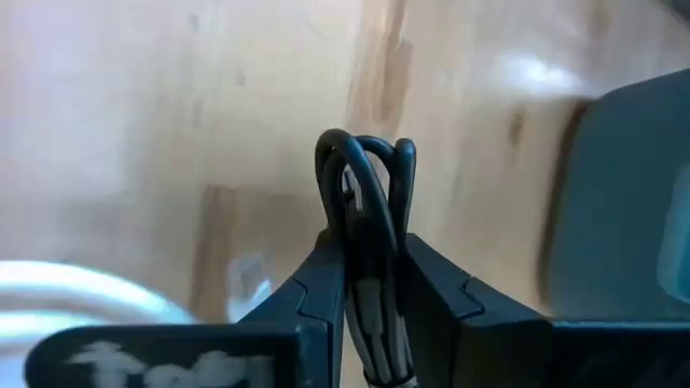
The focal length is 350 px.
Depth of the point at column 433, row 94 from the viewer, in centimeters? Round it. -> 14
Depth of the point at column 230, row 39 from the viewer, in centimeters? Round it. -> 11
Depth of the point at column 100, row 123 from the viewer, in centimeters? Round it. -> 10
Depth of the point at column 548, row 184 from the viewer, in centimeters? Round it. -> 17
Depth of the point at column 628, row 194 from the viewer, in centimeters? Round it. -> 14
Depth of the point at column 35, row 217 from the viewer, in centimeters? Round it. -> 9
Quick one: depth of the point at column 140, row 224, in centimeters? Round it. -> 10
